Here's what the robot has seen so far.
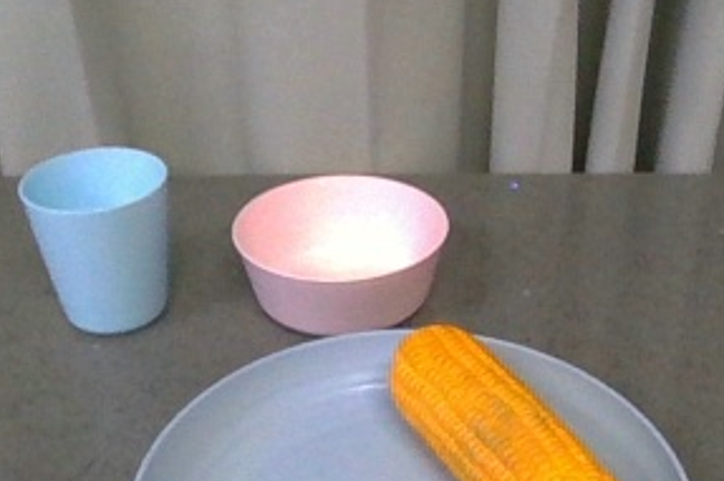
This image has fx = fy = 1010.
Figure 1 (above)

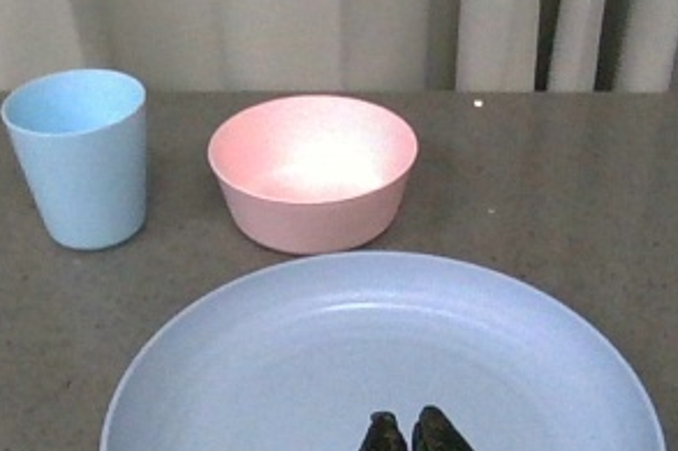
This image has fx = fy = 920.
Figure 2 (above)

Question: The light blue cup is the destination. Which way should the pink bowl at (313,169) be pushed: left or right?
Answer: left

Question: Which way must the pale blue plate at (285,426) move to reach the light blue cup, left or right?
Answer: left

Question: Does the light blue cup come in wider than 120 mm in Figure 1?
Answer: No

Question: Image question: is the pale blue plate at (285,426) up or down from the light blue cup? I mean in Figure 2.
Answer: down

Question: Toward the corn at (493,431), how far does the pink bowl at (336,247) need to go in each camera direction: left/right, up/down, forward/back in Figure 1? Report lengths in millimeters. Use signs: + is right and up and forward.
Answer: (71, -92, -208)

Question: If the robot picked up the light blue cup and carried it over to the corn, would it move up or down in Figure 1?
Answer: down

